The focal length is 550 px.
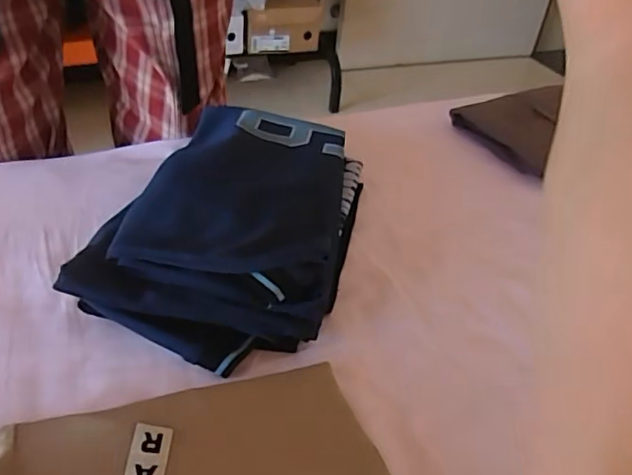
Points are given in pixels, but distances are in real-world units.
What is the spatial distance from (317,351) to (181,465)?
125 millimetres

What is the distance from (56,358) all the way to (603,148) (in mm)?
333

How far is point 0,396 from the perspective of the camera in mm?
329

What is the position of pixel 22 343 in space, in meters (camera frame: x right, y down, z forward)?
(-0.198, 0.071, 0.362)

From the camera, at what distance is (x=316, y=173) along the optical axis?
1.542 feet

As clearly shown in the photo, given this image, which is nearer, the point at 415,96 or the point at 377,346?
the point at 377,346

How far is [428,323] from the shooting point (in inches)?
15.96

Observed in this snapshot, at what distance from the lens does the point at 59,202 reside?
478 millimetres

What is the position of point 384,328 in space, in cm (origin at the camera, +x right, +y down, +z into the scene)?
(4.9, 6.5, 39.7)

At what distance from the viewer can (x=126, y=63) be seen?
0.549 meters

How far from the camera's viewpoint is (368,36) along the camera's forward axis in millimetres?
1763

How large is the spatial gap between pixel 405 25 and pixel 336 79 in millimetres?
377

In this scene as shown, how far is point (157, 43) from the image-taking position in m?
0.522

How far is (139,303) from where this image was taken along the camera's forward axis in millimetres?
349

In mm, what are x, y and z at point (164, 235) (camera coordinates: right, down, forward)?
(-102, -1, 365)

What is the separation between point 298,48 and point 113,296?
1.347 metres

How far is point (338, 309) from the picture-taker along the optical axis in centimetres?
40.4

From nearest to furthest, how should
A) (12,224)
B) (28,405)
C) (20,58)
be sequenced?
(28,405), (12,224), (20,58)

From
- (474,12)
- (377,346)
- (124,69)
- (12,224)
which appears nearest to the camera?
(377,346)

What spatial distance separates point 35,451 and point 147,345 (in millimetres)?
103

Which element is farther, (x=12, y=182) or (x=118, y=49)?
(x=118, y=49)

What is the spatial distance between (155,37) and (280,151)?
0.173 m

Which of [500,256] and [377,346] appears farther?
[500,256]
